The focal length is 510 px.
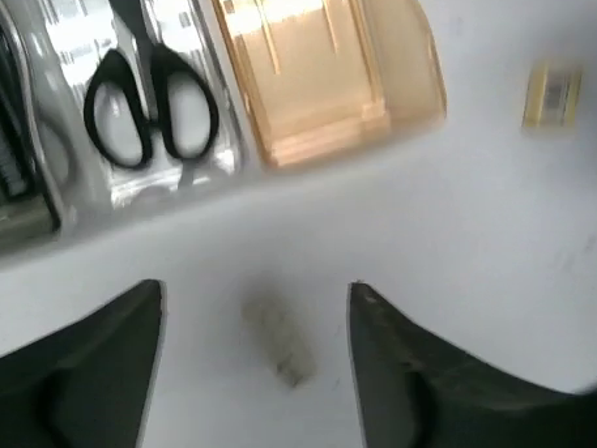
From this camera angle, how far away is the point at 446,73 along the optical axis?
277 millimetres

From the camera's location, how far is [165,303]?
0.282 meters

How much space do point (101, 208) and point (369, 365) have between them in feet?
0.648

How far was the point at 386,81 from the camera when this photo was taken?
274 mm

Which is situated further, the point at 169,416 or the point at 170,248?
the point at 169,416

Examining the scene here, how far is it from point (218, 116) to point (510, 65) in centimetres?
15.8

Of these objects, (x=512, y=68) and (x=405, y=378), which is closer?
(x=405, y=378)

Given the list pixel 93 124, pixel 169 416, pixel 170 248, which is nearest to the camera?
pixel 93 124

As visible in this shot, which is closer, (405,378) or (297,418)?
(405,378)

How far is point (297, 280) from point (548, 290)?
0.500ft

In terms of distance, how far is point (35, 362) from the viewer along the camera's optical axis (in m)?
0.083

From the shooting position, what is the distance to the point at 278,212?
28.0 cm

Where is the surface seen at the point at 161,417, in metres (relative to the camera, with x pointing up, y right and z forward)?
(-0.114, -0.081, 0.296)

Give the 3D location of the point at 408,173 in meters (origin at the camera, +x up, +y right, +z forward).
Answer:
(0.028, 0.060, 0.286)

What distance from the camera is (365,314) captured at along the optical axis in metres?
0.118

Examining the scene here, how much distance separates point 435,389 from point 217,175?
21.4 centimetres

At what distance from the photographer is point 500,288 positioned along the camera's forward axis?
1.011 feet

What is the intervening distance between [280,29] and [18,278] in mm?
191

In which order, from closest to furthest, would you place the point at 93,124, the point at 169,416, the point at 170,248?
the point at 93,124, the point at 170,248, the point at 169,416

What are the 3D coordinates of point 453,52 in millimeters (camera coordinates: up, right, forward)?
(90, 82, 276)

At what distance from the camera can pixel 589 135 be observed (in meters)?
0.295

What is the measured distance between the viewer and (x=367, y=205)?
286mm

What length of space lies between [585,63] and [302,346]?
220 millimetres
